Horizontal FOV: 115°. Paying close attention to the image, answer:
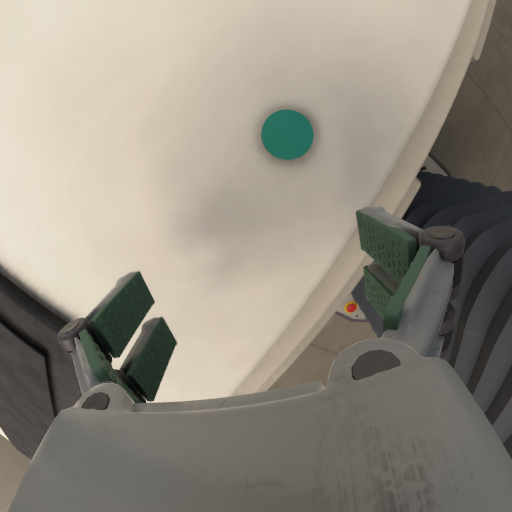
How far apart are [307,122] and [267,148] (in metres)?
0.030

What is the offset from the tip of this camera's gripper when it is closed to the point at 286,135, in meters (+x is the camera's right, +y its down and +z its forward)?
(0.019, -0.088, 0.014)

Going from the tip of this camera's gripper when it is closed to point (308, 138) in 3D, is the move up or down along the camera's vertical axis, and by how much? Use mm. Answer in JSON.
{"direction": "up", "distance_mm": 87}

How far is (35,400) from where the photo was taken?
0.761ft

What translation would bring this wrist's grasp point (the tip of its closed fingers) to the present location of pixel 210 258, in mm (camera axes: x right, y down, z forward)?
(-32, -14, 53)

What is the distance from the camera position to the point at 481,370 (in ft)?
0.555

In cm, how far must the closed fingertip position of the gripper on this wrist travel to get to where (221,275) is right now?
6.3

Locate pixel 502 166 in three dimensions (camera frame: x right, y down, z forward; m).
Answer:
(1.232, -0.447, 0.797)

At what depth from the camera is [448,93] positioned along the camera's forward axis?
168mm

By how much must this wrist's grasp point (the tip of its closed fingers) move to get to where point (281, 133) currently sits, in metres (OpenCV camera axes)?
(0.016, -0.089, 0.013)

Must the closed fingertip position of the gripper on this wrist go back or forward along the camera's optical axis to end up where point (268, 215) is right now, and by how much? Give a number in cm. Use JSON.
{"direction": "forward", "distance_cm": 4.1}

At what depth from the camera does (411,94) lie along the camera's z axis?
0.438 ft

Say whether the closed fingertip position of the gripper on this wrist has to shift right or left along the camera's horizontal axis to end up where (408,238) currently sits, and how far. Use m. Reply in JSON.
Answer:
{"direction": "right", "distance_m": 0.049}

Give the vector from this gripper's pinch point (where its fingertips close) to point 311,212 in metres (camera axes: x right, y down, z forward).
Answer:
(0.038, -0.045, 0.040)

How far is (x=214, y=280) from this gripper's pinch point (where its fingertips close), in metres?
0.067

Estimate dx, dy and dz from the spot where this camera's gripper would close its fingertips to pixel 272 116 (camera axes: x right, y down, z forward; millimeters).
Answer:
(10, -99, 9)

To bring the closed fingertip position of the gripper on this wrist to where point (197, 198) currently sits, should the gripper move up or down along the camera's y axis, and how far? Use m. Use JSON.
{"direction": "up", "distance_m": 0.054}

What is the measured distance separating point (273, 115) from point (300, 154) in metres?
0.029

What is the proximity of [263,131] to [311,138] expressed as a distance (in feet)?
0.097

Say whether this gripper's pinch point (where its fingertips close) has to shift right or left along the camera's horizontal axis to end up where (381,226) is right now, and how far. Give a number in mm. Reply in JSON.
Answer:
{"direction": "right", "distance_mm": 48}
